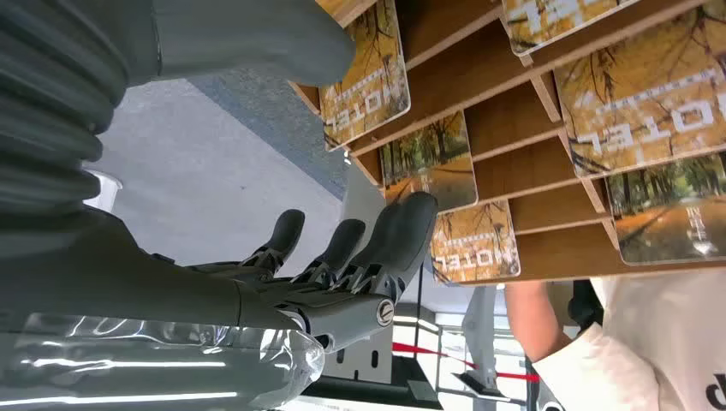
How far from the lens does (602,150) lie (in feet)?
0.359

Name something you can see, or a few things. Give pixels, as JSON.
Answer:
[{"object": "cards", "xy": [429, 157]}, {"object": "rack", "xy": [514, 103]}]

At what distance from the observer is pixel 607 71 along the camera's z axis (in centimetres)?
10.9

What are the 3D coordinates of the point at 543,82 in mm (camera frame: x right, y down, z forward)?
(52, -35, 111)

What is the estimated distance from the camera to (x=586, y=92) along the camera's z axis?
0.367 ft

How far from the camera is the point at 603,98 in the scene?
109 mm

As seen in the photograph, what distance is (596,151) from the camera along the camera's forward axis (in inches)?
4.35

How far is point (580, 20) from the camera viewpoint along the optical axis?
8.7cm

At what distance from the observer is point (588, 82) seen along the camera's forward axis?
4.40 inches

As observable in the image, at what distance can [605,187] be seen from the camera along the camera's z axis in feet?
0.446
